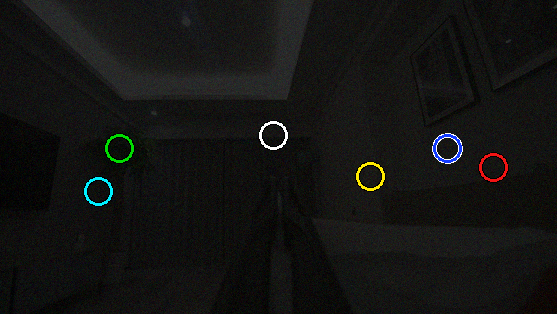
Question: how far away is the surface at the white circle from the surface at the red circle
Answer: 2.97 m

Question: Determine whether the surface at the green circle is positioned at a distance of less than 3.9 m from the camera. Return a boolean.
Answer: true

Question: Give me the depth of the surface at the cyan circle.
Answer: 2.55 m

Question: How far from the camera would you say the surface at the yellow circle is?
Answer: 1.88 m

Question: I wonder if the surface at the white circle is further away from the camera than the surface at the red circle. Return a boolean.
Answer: true

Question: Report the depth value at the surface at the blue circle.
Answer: 1.41 m

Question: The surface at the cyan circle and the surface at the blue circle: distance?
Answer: 3.57 m

